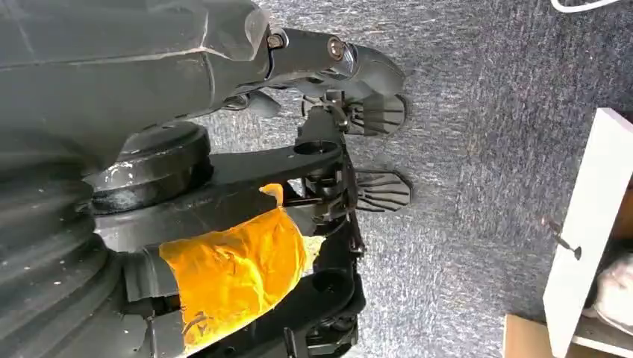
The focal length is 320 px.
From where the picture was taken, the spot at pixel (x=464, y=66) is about 23.4 inches away.
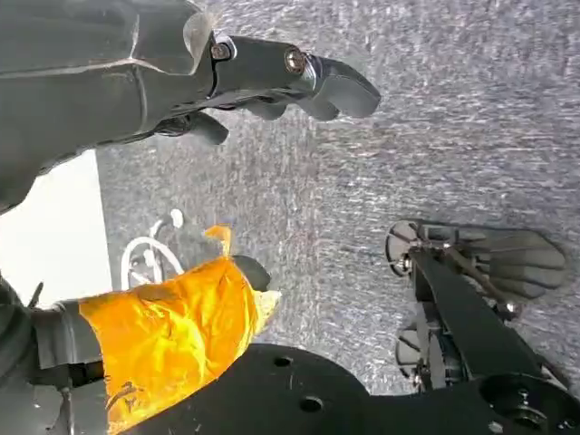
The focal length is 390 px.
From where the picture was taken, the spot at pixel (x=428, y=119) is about 24.2 inches away.
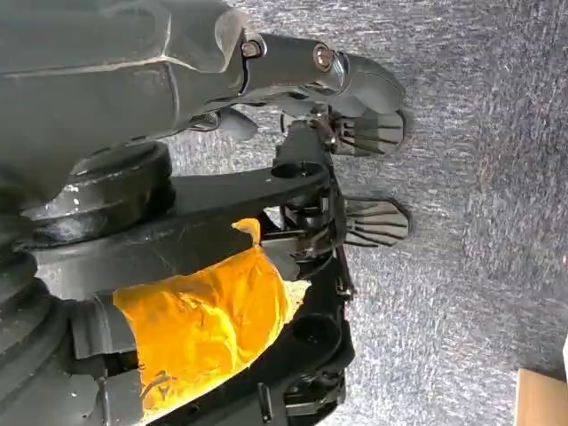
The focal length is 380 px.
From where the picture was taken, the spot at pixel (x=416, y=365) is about 34.9 inches away.
